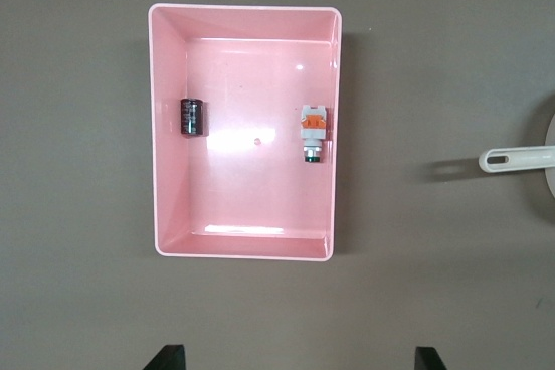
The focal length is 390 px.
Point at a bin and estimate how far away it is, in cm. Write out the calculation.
Position in the image: (161, 128)
Edges: (240, 257), (245, 6)
Span in the image = sqrt((245 - 240)^2 + (257 - 6)^2) = 251 px
Actual span: about 32.3 cm
Distance = focal length * actual span / span in the image = 390 * 32.3 / 251 = 50.2 cm
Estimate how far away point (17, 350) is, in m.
0.648
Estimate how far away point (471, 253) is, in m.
0.622
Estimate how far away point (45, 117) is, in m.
0.595
